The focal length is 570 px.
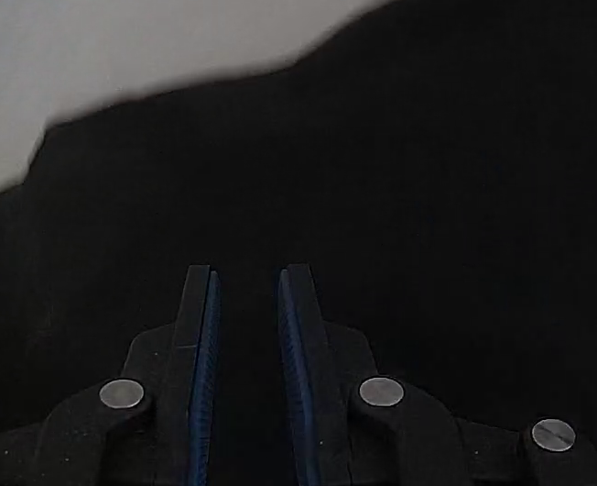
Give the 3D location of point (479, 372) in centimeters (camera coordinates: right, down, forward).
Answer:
(4.4, 3.2, 13.0)

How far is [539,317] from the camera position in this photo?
0.125 m

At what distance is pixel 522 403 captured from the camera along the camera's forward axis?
0.404 feet

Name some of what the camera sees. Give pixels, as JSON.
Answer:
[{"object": "pants", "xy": [579, 135]}]

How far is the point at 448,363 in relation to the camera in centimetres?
13.5

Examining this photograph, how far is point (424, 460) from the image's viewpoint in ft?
0.237

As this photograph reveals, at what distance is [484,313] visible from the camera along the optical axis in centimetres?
13.3

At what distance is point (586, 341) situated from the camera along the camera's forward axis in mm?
117

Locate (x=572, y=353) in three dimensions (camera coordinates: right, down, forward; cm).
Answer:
(6.4, 2.8, 11.9)

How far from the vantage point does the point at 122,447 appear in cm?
7.4

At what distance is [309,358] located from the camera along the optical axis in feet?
0.309
